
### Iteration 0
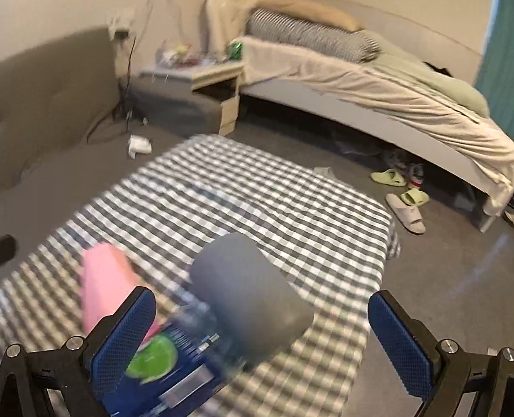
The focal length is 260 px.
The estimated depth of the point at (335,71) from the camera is 121.0cm.

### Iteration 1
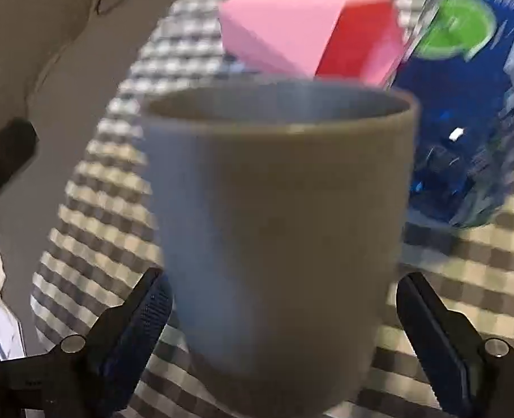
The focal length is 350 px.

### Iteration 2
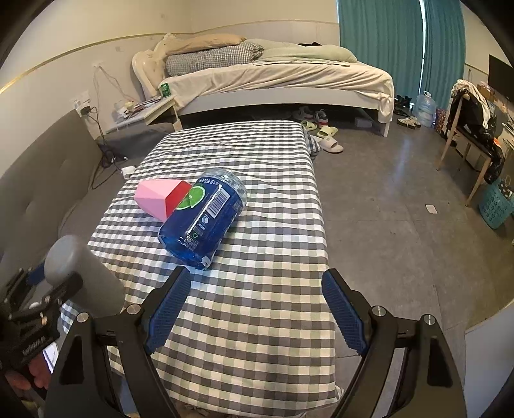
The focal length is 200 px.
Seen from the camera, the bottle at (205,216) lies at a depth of 19.8cm.
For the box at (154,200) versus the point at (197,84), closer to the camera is the box at (154,200).
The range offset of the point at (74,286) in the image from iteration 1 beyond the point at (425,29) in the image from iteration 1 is 9.5cm.
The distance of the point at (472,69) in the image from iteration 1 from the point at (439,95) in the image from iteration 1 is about 1.6cm.
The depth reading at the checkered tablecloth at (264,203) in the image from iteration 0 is 35.3cm.
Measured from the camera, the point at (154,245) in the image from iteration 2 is 25.1cm away.
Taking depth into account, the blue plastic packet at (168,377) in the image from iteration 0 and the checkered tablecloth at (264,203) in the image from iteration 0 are 26.0cm apart.
